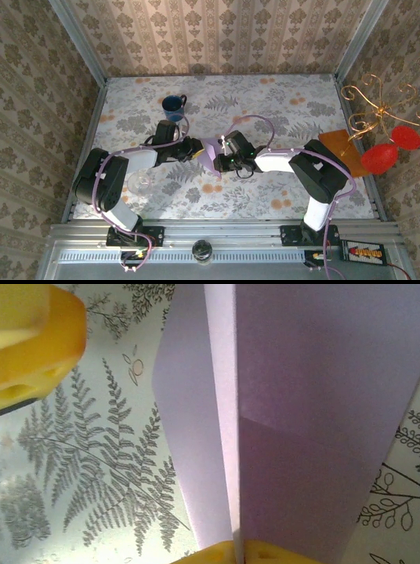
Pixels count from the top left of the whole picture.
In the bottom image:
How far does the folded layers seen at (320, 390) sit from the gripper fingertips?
Approximately 55 mm.
